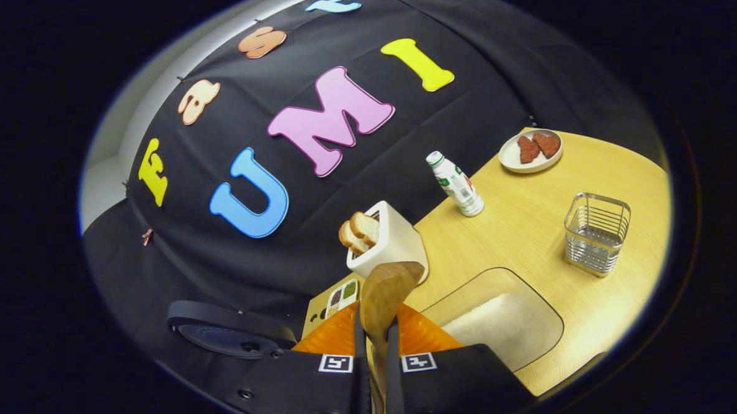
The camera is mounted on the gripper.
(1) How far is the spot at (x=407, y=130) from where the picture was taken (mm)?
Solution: 618 mm.
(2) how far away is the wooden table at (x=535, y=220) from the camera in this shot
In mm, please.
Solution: 299 mm.
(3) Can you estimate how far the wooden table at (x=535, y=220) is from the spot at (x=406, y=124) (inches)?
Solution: 20.1 in.
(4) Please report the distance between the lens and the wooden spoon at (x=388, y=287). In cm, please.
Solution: 9.2 cm.
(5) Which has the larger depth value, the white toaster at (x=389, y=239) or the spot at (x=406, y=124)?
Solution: The spot at (x=406, y=124).
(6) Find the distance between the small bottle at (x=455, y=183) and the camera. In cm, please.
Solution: 41.1 cm.
